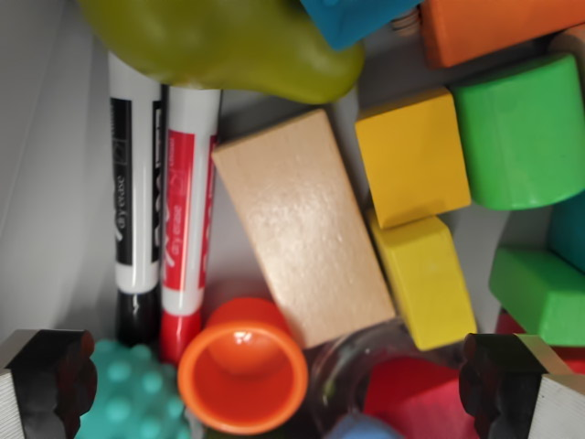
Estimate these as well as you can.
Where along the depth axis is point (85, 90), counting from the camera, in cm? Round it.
18 cm
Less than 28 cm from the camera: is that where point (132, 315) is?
yes
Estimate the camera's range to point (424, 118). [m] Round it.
0.16 m
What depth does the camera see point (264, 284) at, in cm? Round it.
21 cm
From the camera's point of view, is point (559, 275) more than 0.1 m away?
yes
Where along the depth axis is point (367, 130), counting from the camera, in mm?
158 mm
